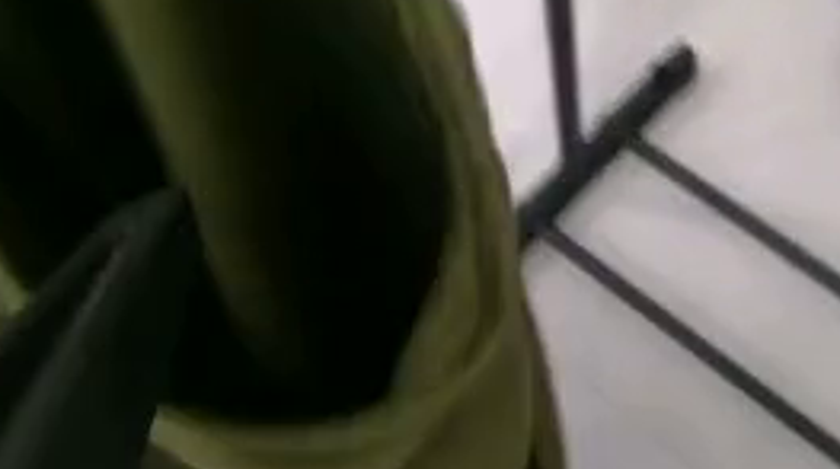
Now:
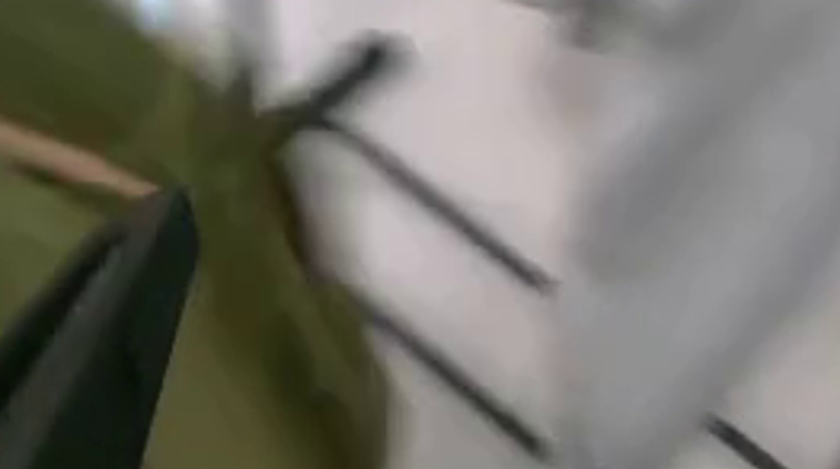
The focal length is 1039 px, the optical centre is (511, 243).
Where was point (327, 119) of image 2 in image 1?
[636, 142]
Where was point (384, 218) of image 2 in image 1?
[701, 239]
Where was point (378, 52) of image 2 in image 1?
[685, 66]
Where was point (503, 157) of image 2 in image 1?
[823, 170]
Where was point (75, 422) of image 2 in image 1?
on the gripper
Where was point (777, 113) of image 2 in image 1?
out of view
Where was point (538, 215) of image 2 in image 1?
out of view
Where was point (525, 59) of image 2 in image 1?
out of view
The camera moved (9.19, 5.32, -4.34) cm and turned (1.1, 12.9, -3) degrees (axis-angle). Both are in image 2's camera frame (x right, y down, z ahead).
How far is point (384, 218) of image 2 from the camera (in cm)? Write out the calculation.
Same point in image 1: (701, 239)
Lens distortion: small
With the camera's turn undone = (701, 239) rotated by (-1.1, -12.9, 3) degrees = (465, 263)
Shift in x = 465 − 384 = 81 px
Pixels from centre = 465 − 511 = -46 px
Depth = (focal length × move right − pixels from centre × move ahead) / shift = (1039 × 9.19 − (-46) × (-4.34)) / 81 = (9548.41 − 199.64) / 81 = 9348.77 / 81 = 115.4 cm
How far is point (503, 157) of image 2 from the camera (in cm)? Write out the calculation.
Same point in image 1: (823, 170)
Lens distortion: small
With the camera's turn undone = (823, 170) rotated by (-1.1, -12.9, 3) degrees = (583, 202)
Shift in x = 583 − 503 = 80 px
Pixels from centre = 583 − 511 = 72 px
Depth = (focal length × move right − pixels from centre × move ahead) / shift = (1039 × 9.19 − 72 × (-4.34)) / 80 = (9548.41 − (-312.48)) / 80 = 9860.89 / 80 = 123.3 cm
